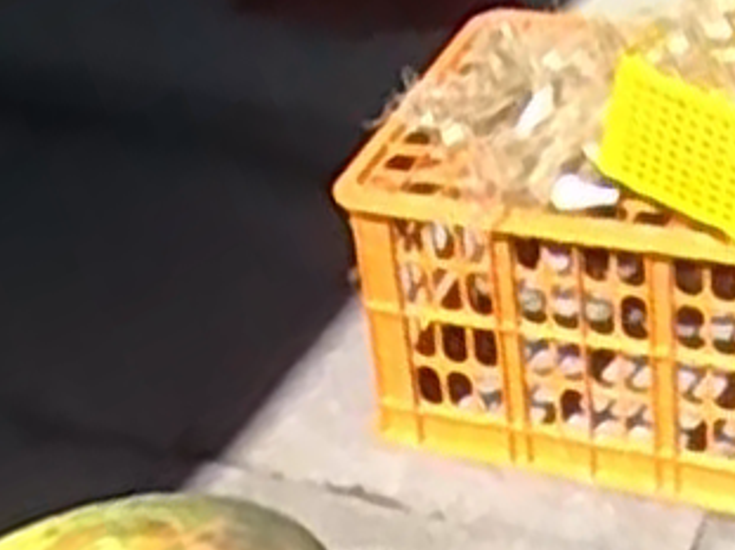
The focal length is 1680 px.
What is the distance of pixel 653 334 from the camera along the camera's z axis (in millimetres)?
1441

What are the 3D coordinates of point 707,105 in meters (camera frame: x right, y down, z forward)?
(0.261, -0.131, 1.281)

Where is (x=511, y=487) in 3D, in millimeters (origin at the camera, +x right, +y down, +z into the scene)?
(132, 194, 1532)

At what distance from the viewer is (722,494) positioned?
57.82 inches

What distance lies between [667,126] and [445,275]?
29.8cm

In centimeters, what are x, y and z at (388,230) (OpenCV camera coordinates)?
(1.9, -4.0, 150.4)

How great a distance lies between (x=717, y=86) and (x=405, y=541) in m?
0.505

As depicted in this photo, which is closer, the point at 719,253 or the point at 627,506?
the point at 719,253

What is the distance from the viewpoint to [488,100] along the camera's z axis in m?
1.502

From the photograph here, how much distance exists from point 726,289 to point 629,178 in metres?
0.121

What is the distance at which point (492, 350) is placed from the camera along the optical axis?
155.6 cm

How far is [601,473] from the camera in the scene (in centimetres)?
152.4

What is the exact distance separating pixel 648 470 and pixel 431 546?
208 mm

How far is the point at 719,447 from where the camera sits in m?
1.500

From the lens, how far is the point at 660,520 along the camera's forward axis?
4.815ft

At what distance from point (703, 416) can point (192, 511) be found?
53.3 cm

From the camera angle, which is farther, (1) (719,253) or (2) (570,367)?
(2) (570,367)

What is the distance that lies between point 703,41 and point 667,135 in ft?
0.261

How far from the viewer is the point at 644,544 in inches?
56.91

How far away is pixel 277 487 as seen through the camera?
5.099 feet
